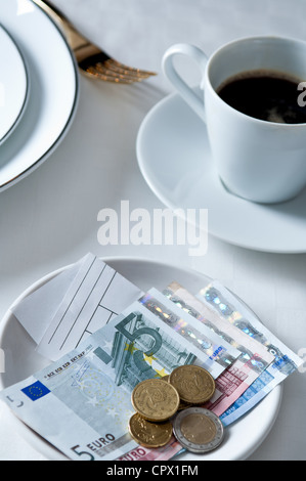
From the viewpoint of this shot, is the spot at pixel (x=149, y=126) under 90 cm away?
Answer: Yes
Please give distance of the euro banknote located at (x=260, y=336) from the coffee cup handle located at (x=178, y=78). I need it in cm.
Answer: 17.0 cm
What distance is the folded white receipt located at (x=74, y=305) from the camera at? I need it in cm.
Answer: 49.6 cm
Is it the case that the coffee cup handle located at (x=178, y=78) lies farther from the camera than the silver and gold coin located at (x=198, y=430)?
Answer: Yes
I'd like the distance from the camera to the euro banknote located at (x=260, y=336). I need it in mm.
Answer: 490 mm
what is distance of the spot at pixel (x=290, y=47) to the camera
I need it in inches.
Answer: 22.3 in
